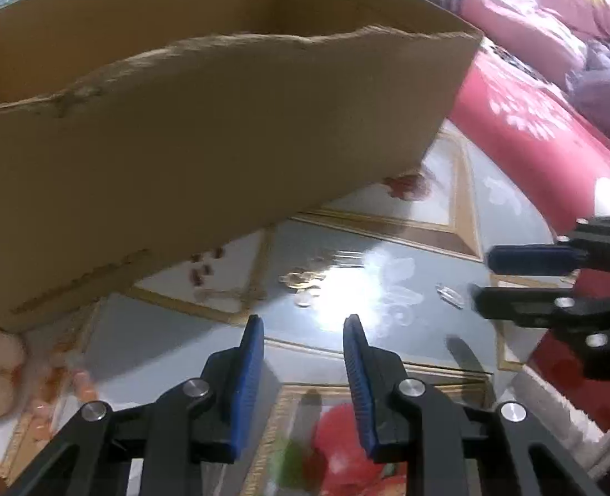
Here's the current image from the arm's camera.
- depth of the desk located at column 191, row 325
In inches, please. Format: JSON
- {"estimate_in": 6.0}
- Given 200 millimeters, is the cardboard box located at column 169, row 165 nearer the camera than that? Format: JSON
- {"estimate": true}
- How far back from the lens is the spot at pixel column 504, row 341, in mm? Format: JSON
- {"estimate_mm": 173}
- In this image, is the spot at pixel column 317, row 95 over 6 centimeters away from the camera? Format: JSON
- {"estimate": true}
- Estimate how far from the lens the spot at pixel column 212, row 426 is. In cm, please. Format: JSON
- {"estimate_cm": 7.1}
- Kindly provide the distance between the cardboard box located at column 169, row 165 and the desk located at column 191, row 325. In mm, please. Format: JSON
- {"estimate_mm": 76}
